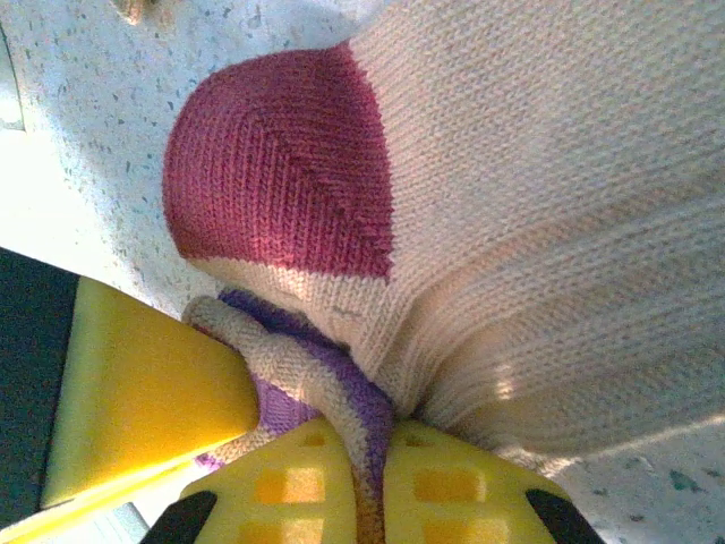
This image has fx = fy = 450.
the depth at point (688, 274)?
About 0.062 meters.
What is the distance between the camera and point (93, 372)?
About 0.069 meters.
Calculate the distance from point (254, 113) to point (415, 119).
About 0.028 meters.
What depth does the camera see point (415, 119) at?
About 0.075 meters.
Tell me the distance from the viewpoint to point (305, 456).
About 0.073 meters.
Camera-to-point (236, 167) range?
About 0.078 meters.
